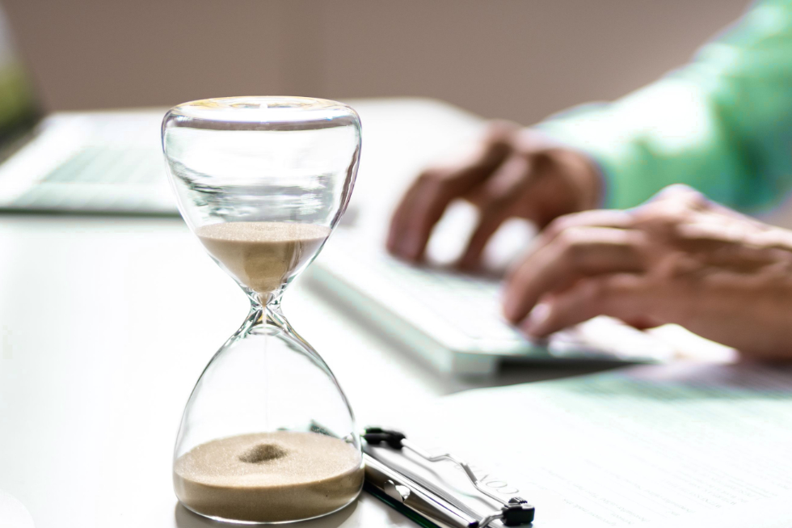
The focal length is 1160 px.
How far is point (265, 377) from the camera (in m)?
0.528
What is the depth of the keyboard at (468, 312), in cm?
86.8
